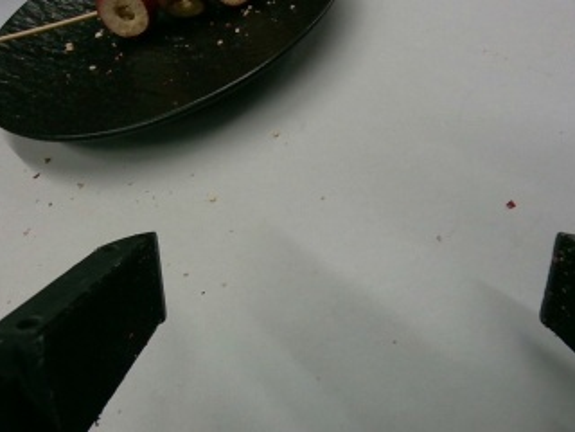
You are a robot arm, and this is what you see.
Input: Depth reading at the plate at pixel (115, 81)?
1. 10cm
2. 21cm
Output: 2.
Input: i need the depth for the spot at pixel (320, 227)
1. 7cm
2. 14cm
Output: 2.
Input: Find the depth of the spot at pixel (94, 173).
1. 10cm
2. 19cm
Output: 2.
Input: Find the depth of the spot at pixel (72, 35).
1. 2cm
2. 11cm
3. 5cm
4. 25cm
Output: 4.
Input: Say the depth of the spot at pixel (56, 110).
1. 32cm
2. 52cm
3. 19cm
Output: 3.
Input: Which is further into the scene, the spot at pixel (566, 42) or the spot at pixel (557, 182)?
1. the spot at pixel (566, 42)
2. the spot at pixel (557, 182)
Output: 1.
